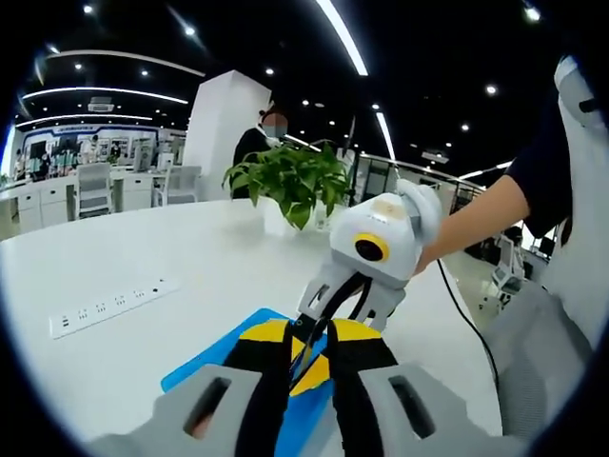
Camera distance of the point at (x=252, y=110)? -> approximately 3.04 meters
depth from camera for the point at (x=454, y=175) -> approximately 4.67 meters
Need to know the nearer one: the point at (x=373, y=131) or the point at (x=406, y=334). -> the point at (x=406, y=334)
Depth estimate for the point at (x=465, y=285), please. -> approximately 2.52 meters
